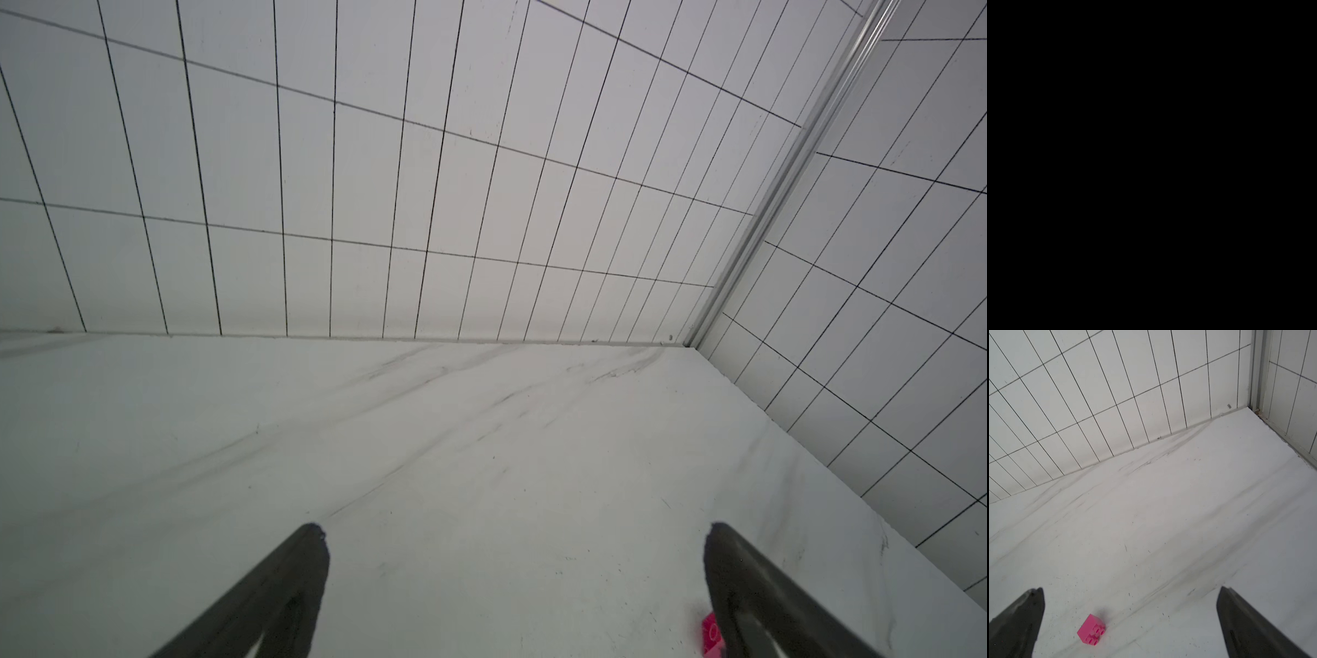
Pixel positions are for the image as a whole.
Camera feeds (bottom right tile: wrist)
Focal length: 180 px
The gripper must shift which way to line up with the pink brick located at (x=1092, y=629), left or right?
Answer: Left.
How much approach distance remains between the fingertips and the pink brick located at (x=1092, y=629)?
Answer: 0.103 meters.
